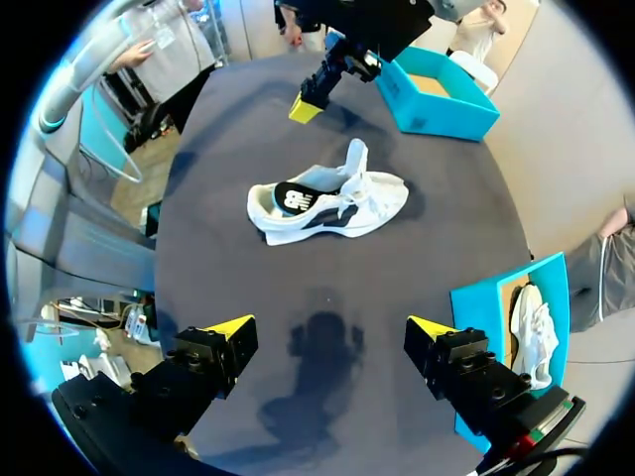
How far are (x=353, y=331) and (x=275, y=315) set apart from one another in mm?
143

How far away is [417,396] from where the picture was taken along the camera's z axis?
0.31m

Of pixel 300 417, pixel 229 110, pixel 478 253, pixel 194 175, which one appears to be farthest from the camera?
pixel 229 110

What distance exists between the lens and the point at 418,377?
0.32 metres

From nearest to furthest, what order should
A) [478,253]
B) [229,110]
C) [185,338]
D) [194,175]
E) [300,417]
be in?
1. [185,338]
2. [300,417]
3. [478,253]
4. [194,175]
5. [229,110]

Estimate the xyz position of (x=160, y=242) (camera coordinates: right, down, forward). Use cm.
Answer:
(-41.0, -0.3, 37.6)

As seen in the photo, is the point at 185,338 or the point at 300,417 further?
the point at 300,417

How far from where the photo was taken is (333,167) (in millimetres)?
434

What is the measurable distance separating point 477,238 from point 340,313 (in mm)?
356

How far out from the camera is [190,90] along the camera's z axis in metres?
0.64

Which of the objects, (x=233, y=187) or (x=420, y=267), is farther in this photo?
(x=233, y=187)

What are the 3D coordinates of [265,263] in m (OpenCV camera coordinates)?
(-0.123, 0.036, 0.375)

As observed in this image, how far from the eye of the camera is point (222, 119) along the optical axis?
479mm

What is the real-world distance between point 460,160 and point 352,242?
1.301 feet

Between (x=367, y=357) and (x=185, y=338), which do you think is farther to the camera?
(x=367, y=357)

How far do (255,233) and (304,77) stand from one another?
565 mm

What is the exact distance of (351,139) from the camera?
459 millimetres

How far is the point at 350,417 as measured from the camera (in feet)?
0.98

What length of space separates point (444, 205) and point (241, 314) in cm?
48.4

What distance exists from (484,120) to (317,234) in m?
0.57

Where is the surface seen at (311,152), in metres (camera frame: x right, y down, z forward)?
(-0.047, -0.210, 0.444)

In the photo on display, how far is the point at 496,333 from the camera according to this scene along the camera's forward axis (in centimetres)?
22.6

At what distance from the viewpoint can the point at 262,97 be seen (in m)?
0.51
